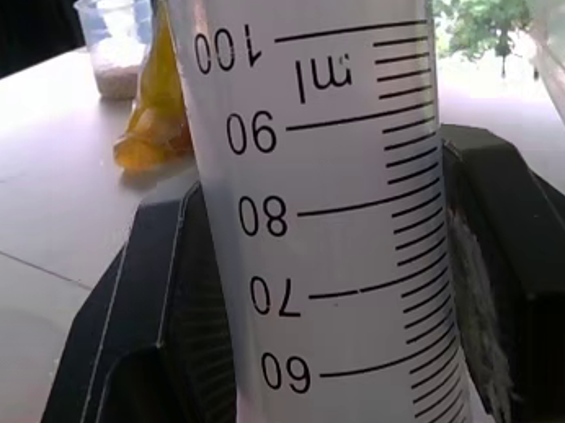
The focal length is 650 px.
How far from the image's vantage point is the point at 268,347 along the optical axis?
0.09 m

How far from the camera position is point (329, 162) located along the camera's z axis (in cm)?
7.7

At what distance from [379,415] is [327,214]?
2.8cm

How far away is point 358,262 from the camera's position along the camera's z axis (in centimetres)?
8.1

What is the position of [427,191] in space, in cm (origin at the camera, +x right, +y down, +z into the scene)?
(1.8, -0.3, 8.2)

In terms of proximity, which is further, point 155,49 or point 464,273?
point 155,49

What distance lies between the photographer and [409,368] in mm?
87

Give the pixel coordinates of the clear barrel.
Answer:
(333, 167)

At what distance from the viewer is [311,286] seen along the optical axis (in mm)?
82

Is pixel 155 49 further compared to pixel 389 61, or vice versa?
pixel 155 49

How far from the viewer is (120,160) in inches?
21.03

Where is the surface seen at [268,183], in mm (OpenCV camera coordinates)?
(-2, -3, 79)

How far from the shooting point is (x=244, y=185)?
3.16 inches

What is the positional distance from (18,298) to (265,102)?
0.35 metres

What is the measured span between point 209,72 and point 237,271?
26 millimetres

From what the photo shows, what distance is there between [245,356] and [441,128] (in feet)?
0.14

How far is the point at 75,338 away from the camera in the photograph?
0.07 m
